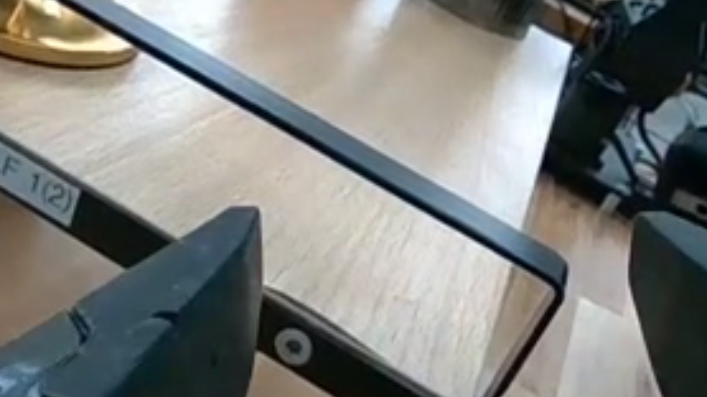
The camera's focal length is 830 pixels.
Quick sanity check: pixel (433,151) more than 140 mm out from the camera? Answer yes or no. Yes
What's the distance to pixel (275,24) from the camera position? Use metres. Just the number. 0.301
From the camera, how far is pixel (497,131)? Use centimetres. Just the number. 30.1
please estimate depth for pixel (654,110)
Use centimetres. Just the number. 72.7
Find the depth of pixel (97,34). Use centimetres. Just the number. 21.9
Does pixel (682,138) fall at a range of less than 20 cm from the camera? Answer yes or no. No
